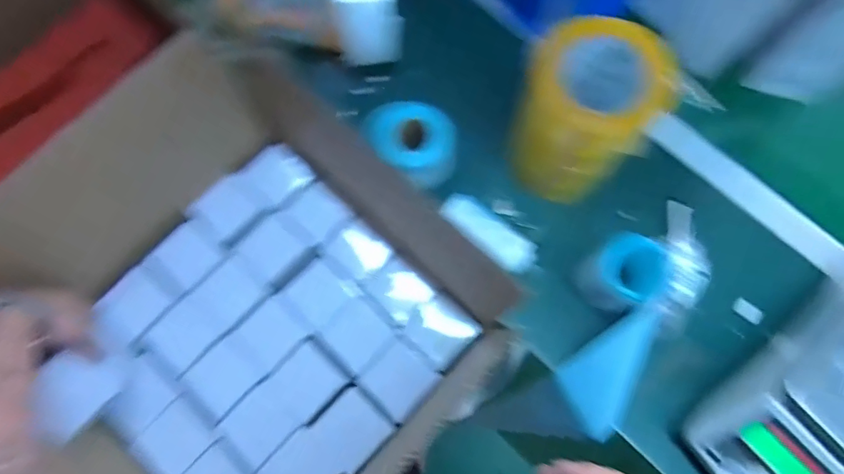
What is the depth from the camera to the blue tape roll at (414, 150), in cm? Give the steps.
Opposite edges: (360, 132), (457, 132)
Physical span across the view: about 11.4 cm
Span in the image = 457 - 360 = 97 px
Focal length: about 500 px
Depth = focal length * physical span / span in the image = 500 * 11.4 / 97 = 58.8 cm
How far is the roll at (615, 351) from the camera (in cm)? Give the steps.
Opposite edges: (631, 232), (588, 438)
Physical span across the view: about 22.8 cm
Span in the image = sqrt((631 - 588)^2 + (438 - 232)^2) = 210 px
Depth = focal length * physical span / span in the image = 500 * 22.8 / 210 = 54.3 cm
